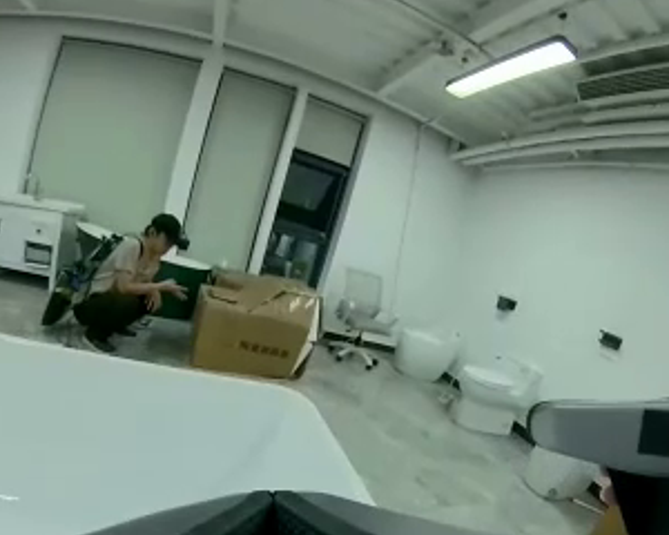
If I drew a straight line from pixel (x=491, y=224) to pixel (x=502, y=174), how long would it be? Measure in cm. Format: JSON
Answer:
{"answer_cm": 60.1}
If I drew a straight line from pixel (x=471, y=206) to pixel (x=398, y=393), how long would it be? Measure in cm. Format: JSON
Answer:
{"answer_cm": 256.8}
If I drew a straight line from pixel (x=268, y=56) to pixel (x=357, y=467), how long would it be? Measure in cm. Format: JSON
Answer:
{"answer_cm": 388.2}
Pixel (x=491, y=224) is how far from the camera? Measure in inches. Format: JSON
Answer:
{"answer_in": 151.3}
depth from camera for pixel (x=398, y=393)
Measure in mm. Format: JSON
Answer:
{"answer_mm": 2826}
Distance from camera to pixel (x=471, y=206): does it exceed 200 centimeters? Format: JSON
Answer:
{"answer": true}
